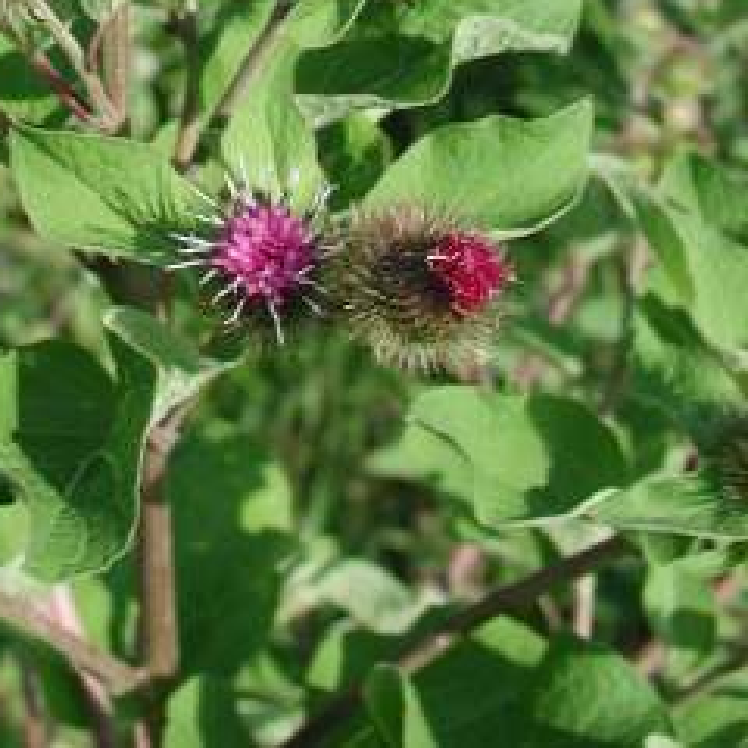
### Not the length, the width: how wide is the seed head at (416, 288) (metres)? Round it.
Just about 0.03 m.

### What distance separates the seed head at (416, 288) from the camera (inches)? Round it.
17 in.

